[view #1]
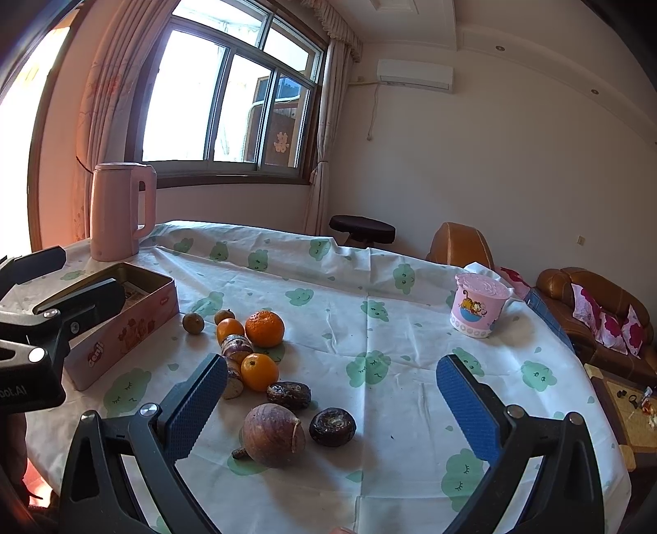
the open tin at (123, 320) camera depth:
20 cm
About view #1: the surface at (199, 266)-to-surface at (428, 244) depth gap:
192 cm
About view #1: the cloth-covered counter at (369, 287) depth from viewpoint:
46 cm
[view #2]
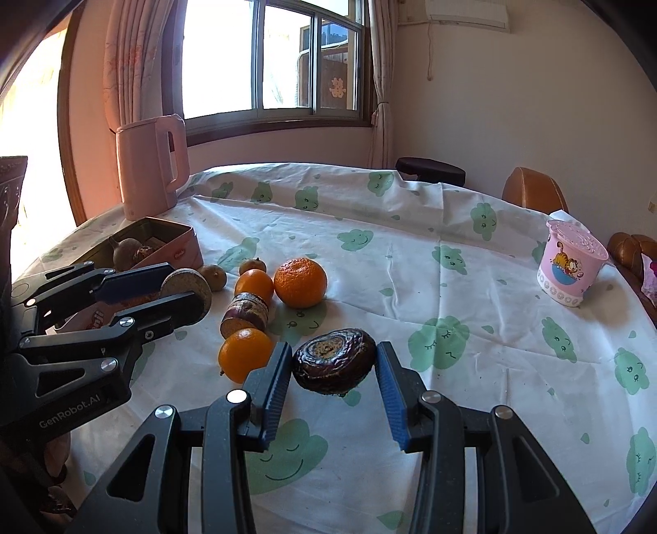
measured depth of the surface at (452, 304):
22 cm
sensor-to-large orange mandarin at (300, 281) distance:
20 cm
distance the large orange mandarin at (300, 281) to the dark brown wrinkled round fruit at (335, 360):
10 cm
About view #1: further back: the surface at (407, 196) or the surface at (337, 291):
the surface at (407, 196)
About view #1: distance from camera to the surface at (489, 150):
181 cm
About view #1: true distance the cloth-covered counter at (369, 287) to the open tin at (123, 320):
39 cm
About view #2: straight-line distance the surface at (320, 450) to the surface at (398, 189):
35 cm
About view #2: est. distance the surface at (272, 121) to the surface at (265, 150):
19 cm
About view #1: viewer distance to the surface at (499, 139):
172 cm
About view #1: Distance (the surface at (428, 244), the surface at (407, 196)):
51 cm
